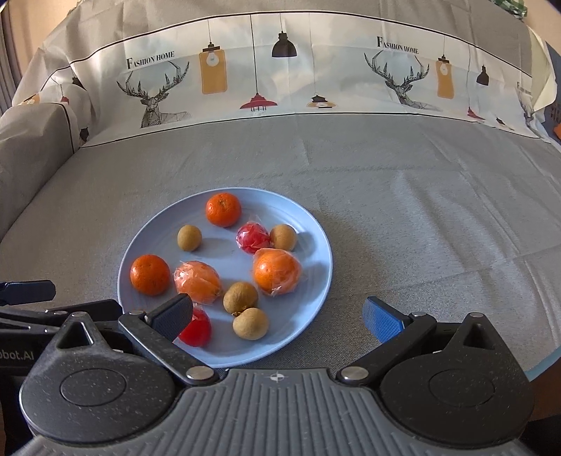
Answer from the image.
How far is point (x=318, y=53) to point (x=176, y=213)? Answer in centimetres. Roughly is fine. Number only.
51

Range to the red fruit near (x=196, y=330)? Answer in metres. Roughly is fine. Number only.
0.18

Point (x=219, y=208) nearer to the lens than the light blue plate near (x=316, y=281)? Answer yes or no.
no

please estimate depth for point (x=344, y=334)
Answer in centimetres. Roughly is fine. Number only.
20

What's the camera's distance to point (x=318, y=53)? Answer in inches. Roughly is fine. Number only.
20

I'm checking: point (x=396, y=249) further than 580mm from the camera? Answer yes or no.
no

